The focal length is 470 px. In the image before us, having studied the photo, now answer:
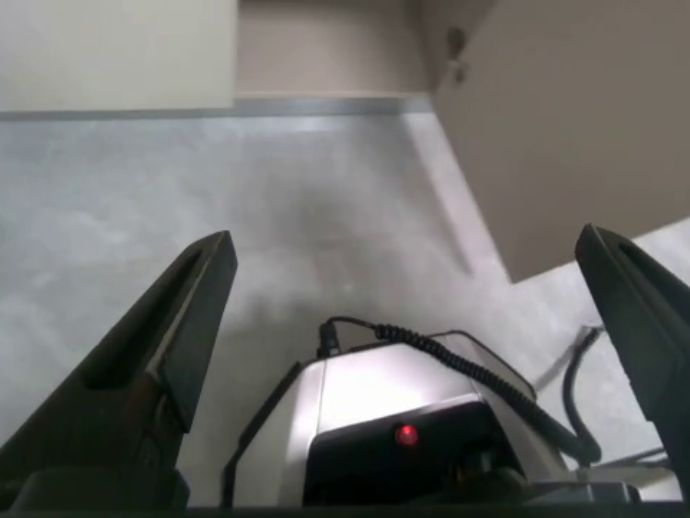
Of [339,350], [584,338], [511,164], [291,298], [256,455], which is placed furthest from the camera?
[584,338]

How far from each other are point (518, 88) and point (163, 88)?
0.549 meters

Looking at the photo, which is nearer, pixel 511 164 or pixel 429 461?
pixel 429 461

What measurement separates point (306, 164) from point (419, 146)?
0.851 feet

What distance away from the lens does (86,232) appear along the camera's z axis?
80.7 cm

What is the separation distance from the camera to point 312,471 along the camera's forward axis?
56.3cm

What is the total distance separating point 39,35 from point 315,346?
1.979 feet

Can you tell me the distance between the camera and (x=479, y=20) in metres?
0.734

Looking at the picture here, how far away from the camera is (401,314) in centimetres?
90.4

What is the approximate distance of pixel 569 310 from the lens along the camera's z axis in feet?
3.300

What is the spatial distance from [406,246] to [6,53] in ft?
2.271

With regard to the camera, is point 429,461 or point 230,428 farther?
point 230,428

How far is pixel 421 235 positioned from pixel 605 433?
58.2 centimetres

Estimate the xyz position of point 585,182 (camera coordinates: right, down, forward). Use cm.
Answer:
(33.5, -10.7, 62.1)

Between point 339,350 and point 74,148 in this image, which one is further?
point 74,148

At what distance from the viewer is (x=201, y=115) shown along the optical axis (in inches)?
35.72

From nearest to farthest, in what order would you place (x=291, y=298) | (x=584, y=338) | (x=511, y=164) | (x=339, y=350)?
(x=339, y=350) → (x=511, y=164) → (x=291, y=298) → (x=584, y=338)

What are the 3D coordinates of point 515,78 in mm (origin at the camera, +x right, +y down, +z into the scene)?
(261, -276, 692)

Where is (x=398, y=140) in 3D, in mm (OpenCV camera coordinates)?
(120, -258, 1012)

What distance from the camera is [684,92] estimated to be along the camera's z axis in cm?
47.1

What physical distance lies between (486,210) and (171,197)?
0.574m

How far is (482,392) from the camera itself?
0.637 m

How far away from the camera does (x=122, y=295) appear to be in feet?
2.600
